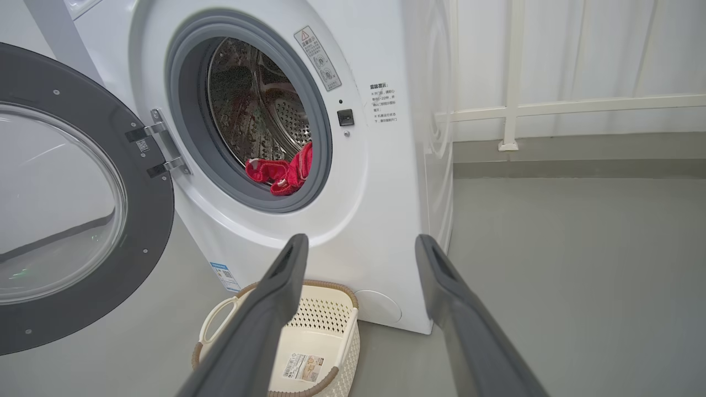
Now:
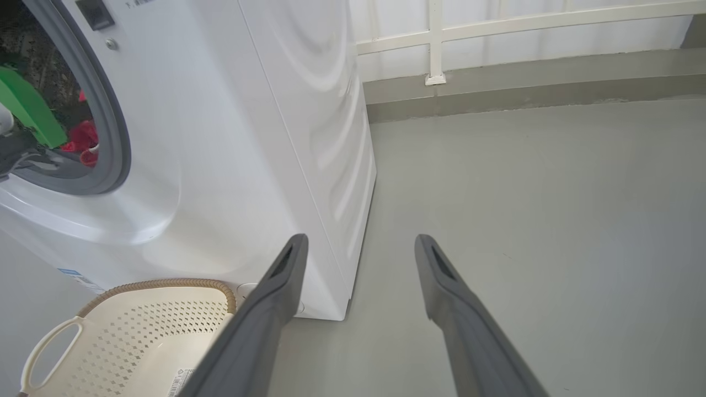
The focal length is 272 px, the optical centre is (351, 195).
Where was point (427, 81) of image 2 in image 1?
[500, 147]
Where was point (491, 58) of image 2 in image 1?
[562, 131]
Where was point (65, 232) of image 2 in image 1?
[242, 235]
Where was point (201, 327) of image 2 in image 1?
[315, 324]
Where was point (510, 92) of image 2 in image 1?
[580, 163]
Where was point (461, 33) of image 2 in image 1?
[534, 110]
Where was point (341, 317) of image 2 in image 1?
[428, 332]
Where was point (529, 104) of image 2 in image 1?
[599, 174]
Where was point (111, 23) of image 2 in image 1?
[352, 124]
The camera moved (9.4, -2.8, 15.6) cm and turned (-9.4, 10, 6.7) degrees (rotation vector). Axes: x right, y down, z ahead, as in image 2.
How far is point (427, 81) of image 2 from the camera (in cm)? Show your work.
In image 1: (500, 147)
Lens distortion: small
Without the rotation = (500, 147) rotated by (9.4, -10, -6.7) degrees = (440, 90)
Parallax in x = 440 - 427 = 13 px
Pixels from centre = 440 - 351 = 89 px
Depth = (focal length × move right - pixels from centre × move ahead) / parallax = (272 × 9.4 - 89 × 15.6) / 13 = (2556.8 - 1388.4) / 13 = 1168.4 / 13 = 89.9 cm
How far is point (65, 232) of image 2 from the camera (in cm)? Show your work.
In image 1: (242, 235)
Lens distortion: too large to triangulate
Depth ≈ 38.4 cm
